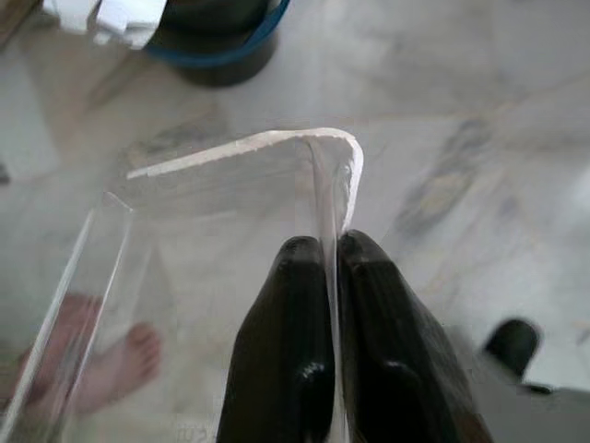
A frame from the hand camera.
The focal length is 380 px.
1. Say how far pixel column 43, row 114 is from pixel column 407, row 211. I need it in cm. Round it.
Taking depth into account, pixel column 43, row 114 and pixel column 407, row 211 are 81 cm apart.
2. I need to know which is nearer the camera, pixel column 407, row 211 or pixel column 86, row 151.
Weighing pixel column 407, row 211 against pixel column 86, row 151 for camera distance, the nearer is pixel column 407, row 211.
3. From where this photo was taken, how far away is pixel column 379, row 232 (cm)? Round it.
Relative to the camera, pixel column 379, row 232 sits at a depth of 66 cm.
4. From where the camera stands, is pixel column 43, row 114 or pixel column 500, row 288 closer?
In this photo, of pixel column 43, row 114 and pixel column 500, row 288, the one closer to the camera is pixel column 500, row 288.
